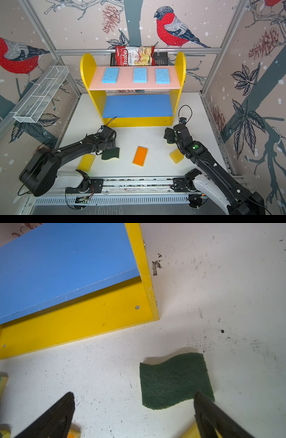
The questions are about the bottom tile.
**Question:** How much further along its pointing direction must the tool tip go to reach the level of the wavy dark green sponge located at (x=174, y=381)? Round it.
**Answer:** 8 cm

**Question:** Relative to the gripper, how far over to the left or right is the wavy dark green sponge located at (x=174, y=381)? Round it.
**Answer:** 7 cm right

